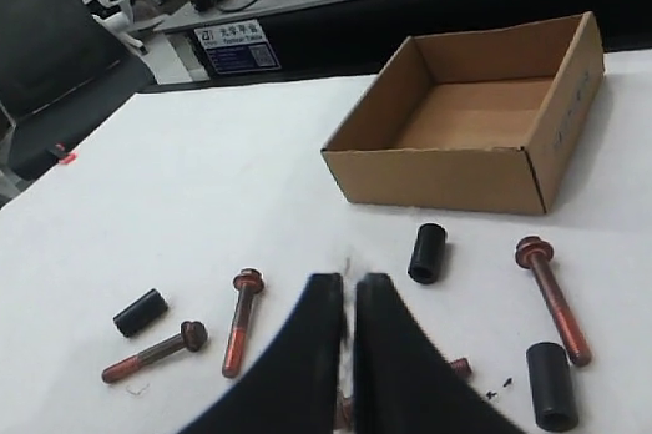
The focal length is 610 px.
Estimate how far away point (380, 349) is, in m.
0.089
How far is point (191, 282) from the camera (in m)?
0.445
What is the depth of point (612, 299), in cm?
30.0
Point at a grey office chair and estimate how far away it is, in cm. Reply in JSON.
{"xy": [29, 10], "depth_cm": 185.8}
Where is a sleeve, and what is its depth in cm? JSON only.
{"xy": [426, 255], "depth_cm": 35.4}
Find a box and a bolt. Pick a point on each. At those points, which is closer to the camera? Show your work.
Box: at (439, 180), depth ≈ 38.3 cm
Bolt: at (551, 299), depth ≈ 30.3 cm
Comparison: 30.3 < 38.3
Closer: bolt
